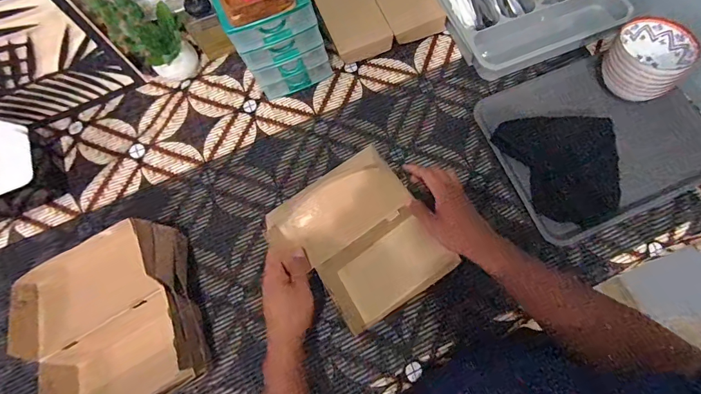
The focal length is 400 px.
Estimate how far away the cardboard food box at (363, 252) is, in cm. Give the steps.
Edge pixels: (313, 183), (405, 303)
True size ≈ 21.9 cm
Apparent size = √((405 - 313)² + (303 - 183)²) = 151 px
Distance = focal length × true size / apparent size = 400 × 21.9 / 151 = 58.0 cm
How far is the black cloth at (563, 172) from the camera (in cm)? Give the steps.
Edge pixels: (490, 141), (616, 141)
True size ≈ 20.8 cm
Apparent size = 616 - 490 = 126 px
Distance = focal length × true size / apparent size = 400 × 20.8 / 126 = 66.0 cm
